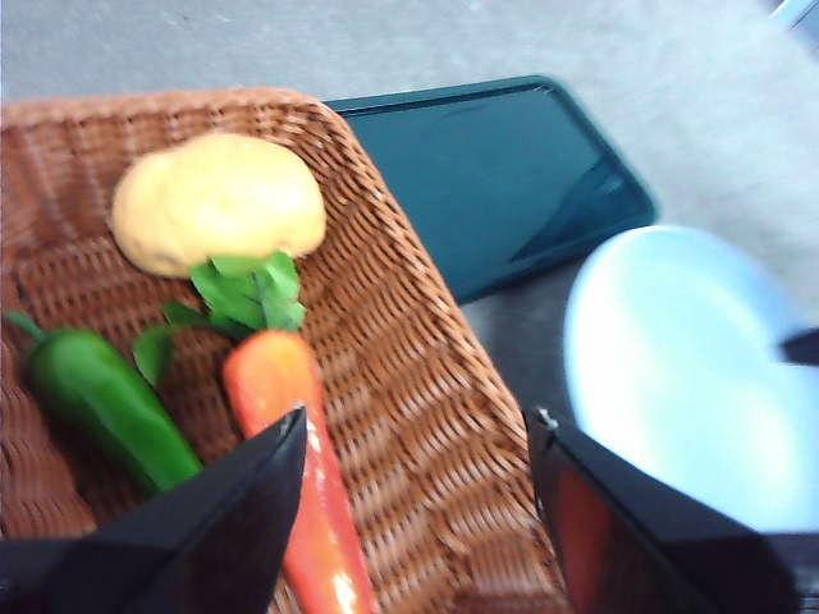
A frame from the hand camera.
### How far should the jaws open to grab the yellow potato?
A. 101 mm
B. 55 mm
B.

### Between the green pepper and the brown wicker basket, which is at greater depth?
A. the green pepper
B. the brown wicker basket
B.

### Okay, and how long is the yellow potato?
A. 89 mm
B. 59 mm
A.

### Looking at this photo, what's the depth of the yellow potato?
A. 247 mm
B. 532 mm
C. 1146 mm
A.

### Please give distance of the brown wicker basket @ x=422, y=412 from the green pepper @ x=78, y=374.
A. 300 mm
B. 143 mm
B.

